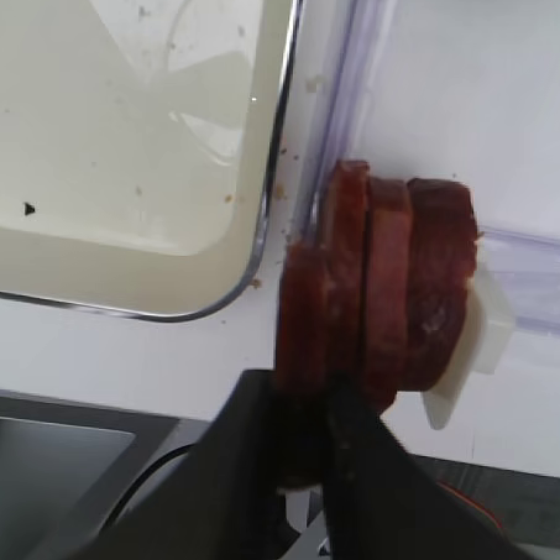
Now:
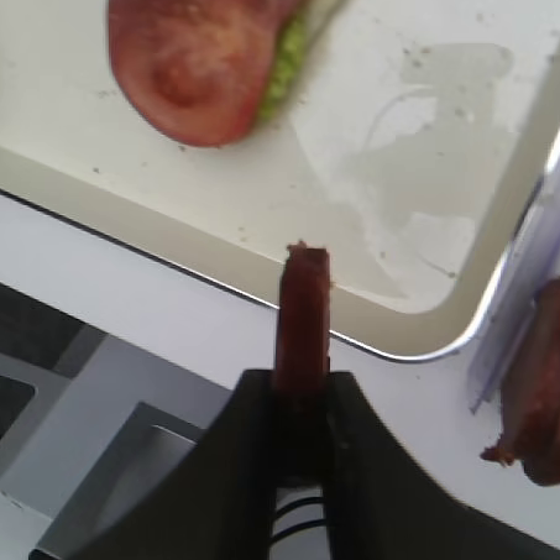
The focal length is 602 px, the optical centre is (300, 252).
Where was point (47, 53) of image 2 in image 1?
out of view
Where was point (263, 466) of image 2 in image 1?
on the gripper
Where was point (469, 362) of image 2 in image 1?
[277, 293]
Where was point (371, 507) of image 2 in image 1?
on the gripper
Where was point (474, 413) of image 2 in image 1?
hidden
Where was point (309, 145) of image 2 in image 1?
out of view
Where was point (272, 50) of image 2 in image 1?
out of view
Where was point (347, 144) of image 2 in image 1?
[43, 52]
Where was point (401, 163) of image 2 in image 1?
[122, 67]
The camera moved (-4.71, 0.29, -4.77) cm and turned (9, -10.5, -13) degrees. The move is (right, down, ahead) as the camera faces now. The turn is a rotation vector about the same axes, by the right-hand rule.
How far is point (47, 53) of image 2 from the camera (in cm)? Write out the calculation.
Same point in image 1: out of view, so can't triangulate
Estimated depth ≈ 25.8 cm
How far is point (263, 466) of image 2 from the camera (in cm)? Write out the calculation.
Same point in image 1: it moves with the camera, so can't triangulate
Estimated depth ≈ 9.6 cm
